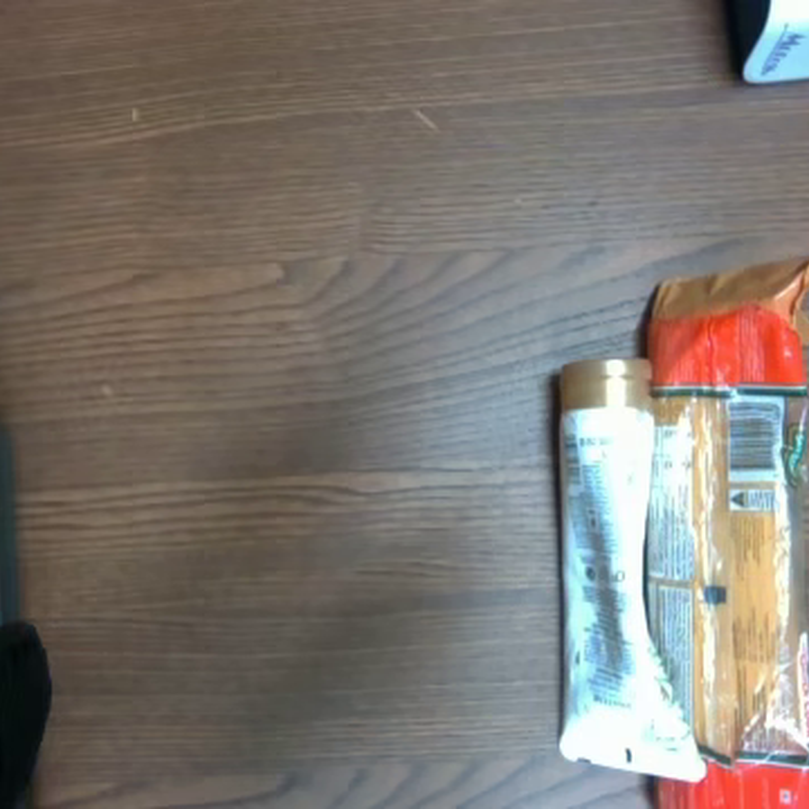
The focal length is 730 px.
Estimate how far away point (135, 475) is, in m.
0.415
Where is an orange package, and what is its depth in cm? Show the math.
Pixel: (731, 329)
Edge pixels: (647, 532), (798, 534)
Size in the image = sqrt((798 - 647)^2 + (534 - 532)^2) = 151 px
True size: about 7.2 cm
Distance = focal length * true size / size in the image = 730 * 7.2 / 151 = 34.8 cm
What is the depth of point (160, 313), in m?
0.423
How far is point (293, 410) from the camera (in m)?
0.417
